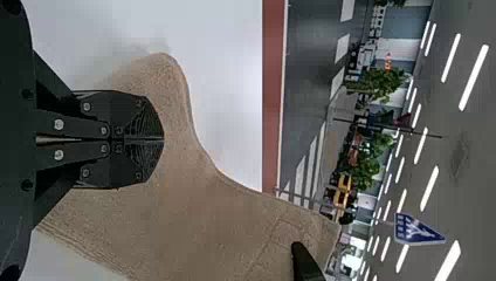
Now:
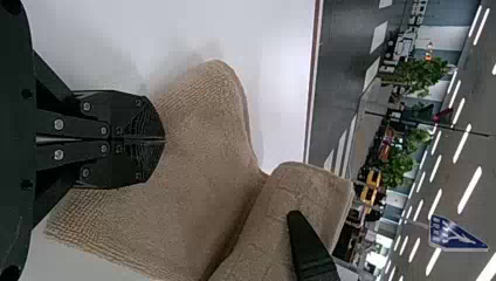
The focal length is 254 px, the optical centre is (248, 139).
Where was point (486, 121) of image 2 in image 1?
[440, 123]
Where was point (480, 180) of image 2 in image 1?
[437, 179]
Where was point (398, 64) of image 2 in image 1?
[361, 74]
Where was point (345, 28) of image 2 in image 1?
[310, 40]
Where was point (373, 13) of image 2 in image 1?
[335, 26]
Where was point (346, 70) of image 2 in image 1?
[313, 79]
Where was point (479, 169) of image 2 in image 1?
[436, 168]
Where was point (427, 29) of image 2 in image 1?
[385, 41]
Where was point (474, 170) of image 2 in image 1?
[432, 169]
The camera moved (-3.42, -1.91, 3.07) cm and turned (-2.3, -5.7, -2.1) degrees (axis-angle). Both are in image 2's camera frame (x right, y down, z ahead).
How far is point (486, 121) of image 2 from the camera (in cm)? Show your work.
Match in image 1: (440, 123)
Lens distortion: small
With the camera's turn undone = (440, 123) rotated by (2.3, 5.7, 2.1) degrees = (484, 119)
Shift in x = 484 - 486 = -2 px, too small to triangulate
Estimated depth: about 581.4 cm
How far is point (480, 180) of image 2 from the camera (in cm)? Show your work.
Match in image 1: (437, 179)
Lens distortion: small
With the camera's turn undone = (437, 179) rotated by (2.3, 5.7, 2.1) degrees = (477, 179)
Shift in x = 477 - 480 = -3 px, too small to triangulate
Estimated depth: about 516.0 cm
